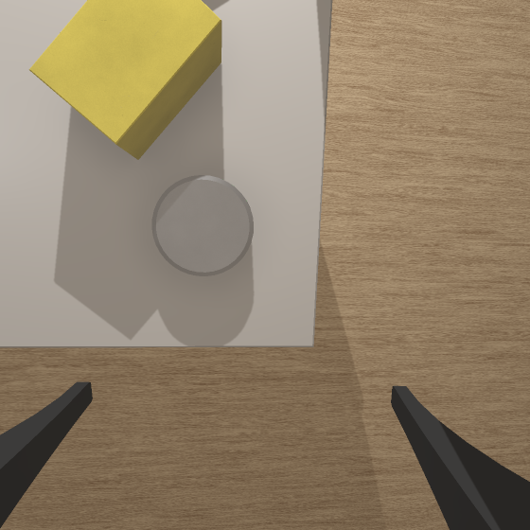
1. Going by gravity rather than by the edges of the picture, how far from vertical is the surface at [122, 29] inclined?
90 deg.
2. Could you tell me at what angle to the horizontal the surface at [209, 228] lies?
0 deg.
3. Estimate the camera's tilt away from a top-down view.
10 deg.
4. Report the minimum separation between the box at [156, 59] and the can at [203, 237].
3.9 cm.
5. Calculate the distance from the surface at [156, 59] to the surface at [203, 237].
13.3 cm.
